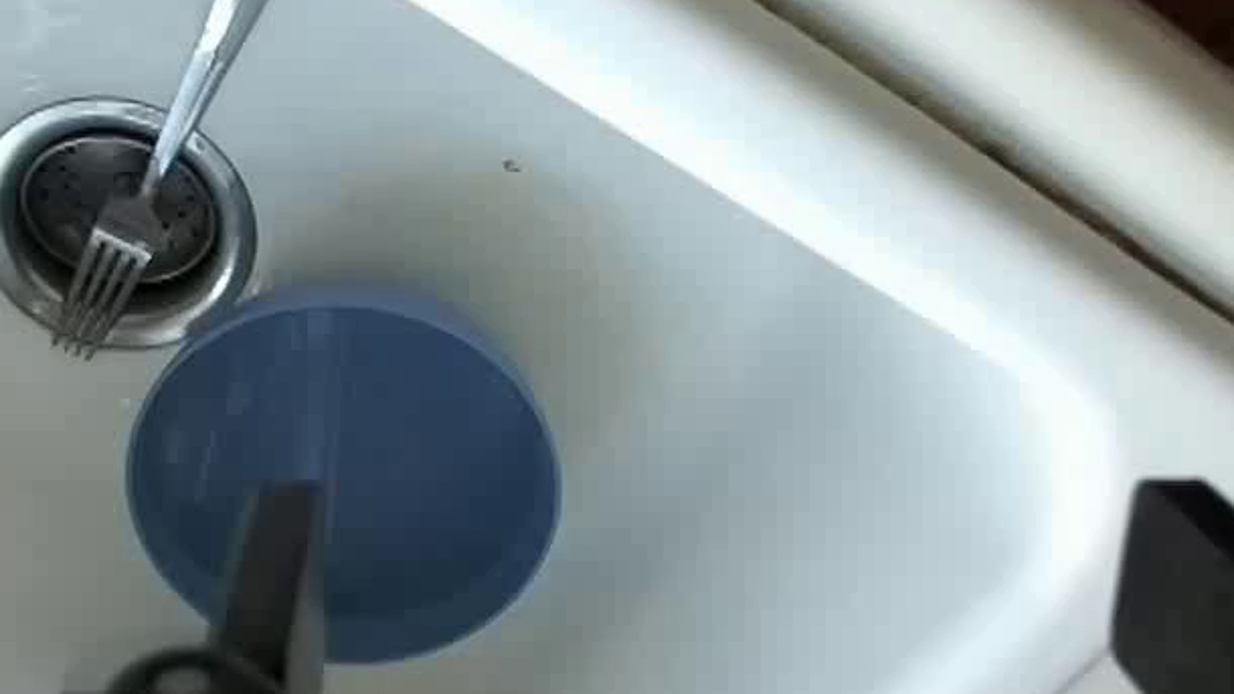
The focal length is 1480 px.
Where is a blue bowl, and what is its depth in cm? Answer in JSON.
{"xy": [332, 387], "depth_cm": 63.5}
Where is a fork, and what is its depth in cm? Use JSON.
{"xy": [126, 221], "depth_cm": 62.5}
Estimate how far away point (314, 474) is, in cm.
65.3
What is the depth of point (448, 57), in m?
0.584
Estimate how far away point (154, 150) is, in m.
0.607
